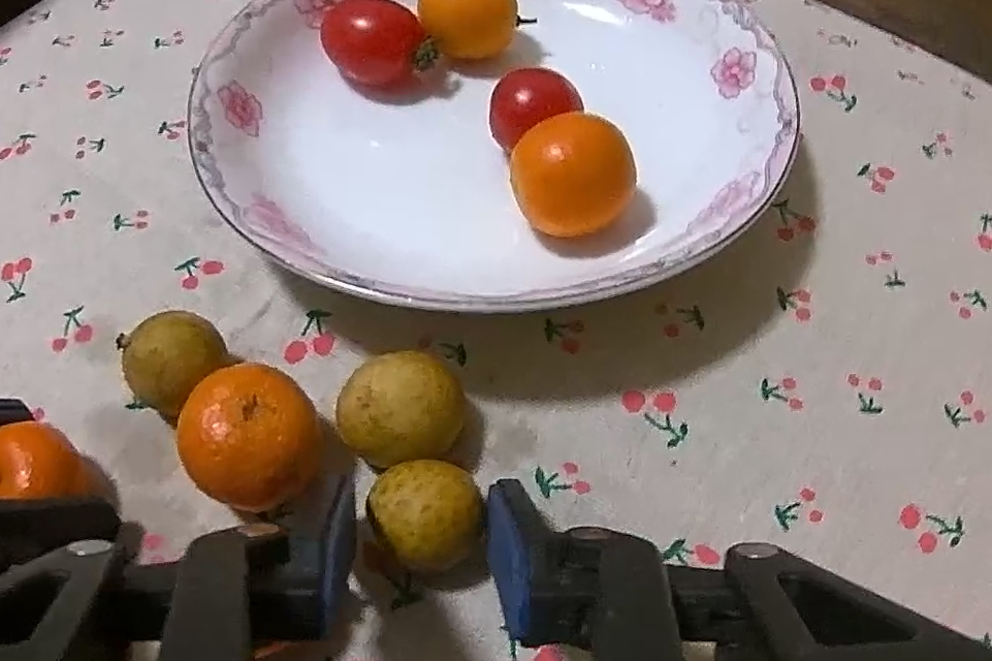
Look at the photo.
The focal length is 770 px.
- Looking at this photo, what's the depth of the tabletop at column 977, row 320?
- About 0.189 m.
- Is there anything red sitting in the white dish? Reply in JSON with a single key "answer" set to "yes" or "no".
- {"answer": "yes"}
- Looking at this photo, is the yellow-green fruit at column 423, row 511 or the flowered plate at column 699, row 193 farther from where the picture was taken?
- The flowered plate.
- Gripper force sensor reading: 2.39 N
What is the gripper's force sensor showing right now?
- The gripper's force sensor is showing 2.39 N.
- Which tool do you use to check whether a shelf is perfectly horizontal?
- A spirit level
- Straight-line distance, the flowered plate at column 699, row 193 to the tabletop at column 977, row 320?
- About 0.098 m.
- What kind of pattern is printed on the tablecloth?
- The tablecloth has small red cherries with green stems and leaves scattered over a pale background.
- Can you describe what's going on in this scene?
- A gripper with blue-lined fingers is positioned around a small yellowish-green fruit on a patterned tablecloth. Other round fruits in orange and yellow-green lie nearby. Behind them, a white dish holds a few small red and orange ones.
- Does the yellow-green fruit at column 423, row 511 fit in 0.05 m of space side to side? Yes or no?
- Yes.
